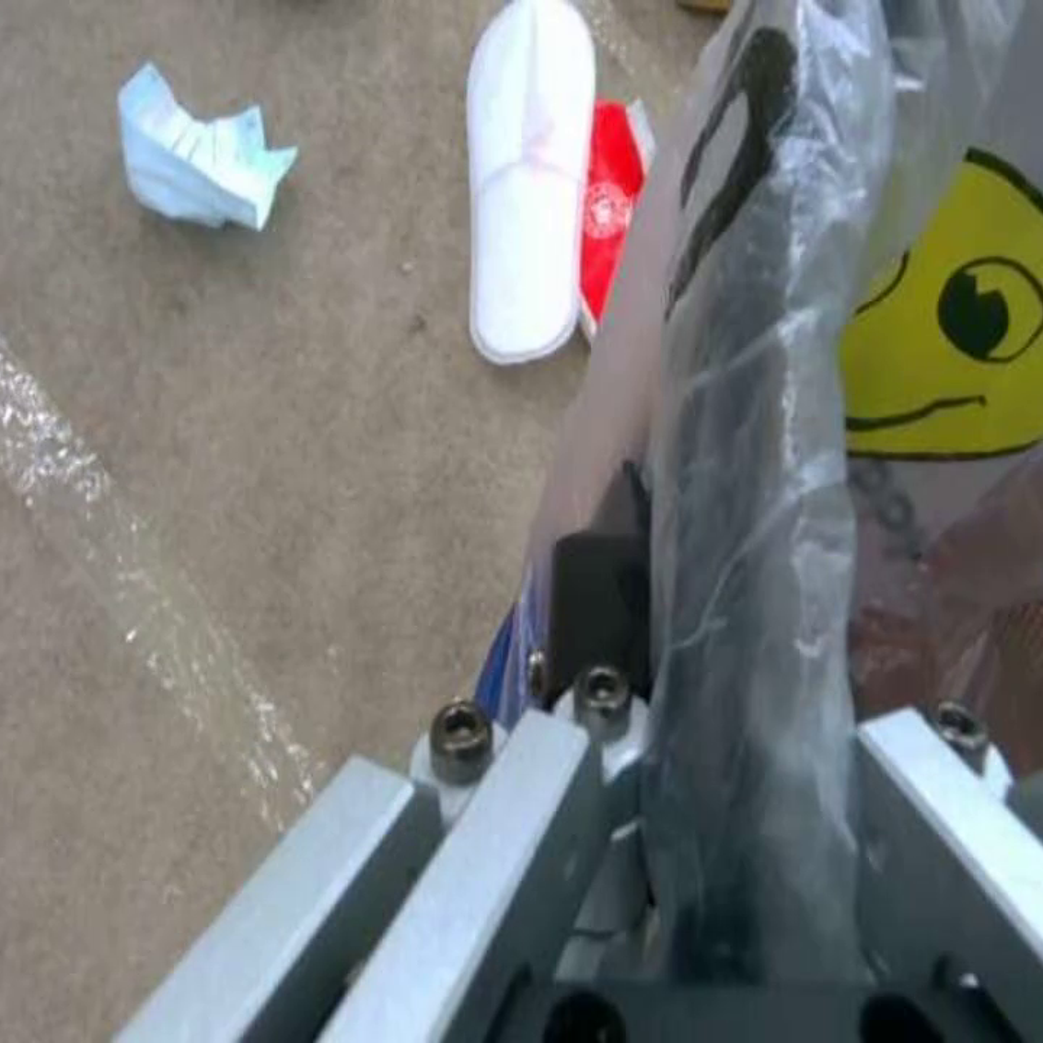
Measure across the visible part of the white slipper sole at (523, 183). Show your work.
Actual span: about 9.5 cm
Edges: (470, 183), (585, 183)
Span in pixels = 585 - 470 = 115 px
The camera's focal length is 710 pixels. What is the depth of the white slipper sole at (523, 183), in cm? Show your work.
Depth = focal length * actual span / span in pixels = 710 * 9.5 / 115 = 58.7 cm
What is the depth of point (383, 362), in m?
0.52
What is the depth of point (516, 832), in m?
0.07
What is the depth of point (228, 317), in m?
0.50
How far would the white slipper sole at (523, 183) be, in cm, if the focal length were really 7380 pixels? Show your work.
Depth = focal length * actual span / span in pixels = 7380 * 9.5 / 115 = 609.7 cm
